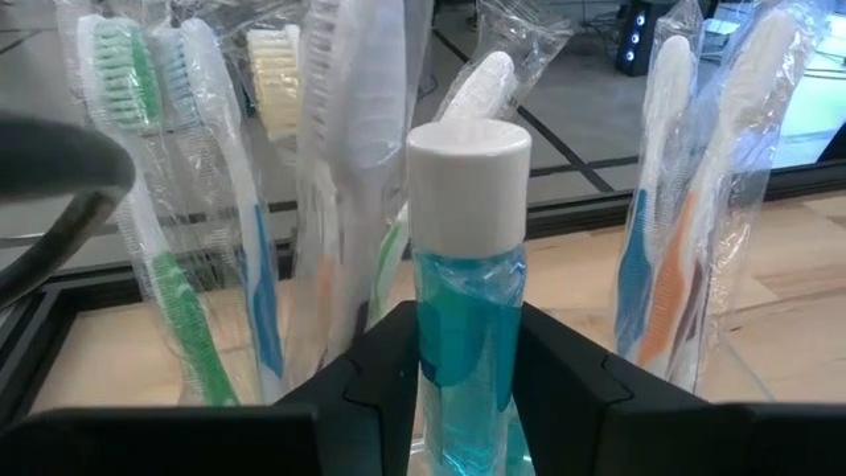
Is the blue bottle seen at [465, 317] positioned less than 50 millimetres from the arm's fingertips?
yes
